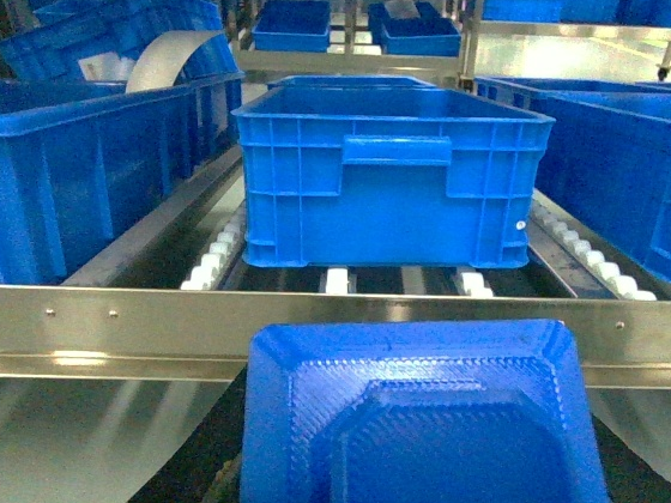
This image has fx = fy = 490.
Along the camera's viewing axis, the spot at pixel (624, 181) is 57.4 centimeters out.
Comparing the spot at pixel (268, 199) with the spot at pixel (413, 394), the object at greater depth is the spot at pixel (268, 199).
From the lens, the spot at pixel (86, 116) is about 49.6 centimeters away.
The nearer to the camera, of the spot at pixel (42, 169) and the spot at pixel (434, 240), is the spot at pixel (42, 169).
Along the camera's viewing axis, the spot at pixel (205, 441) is 6.9 centimeters out.
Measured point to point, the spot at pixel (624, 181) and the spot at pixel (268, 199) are 42.8 centimeters apart.
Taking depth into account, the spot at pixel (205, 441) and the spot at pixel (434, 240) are 47.0 centimeters apart.
